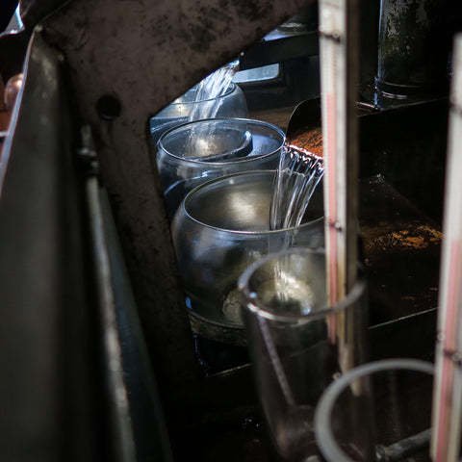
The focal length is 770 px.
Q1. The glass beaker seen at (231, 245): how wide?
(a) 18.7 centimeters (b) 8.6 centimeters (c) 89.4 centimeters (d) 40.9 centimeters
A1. (a)

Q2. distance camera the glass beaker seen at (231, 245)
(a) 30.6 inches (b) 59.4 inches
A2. (a)

